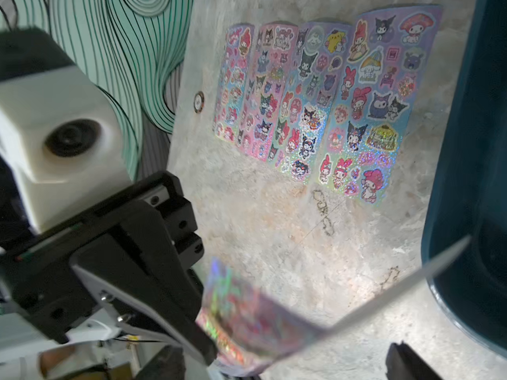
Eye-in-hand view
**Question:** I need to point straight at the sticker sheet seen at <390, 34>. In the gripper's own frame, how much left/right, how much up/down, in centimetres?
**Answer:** 9.9cm to the right, then 11.0cm up

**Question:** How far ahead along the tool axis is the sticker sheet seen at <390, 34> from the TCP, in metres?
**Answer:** 0.224m

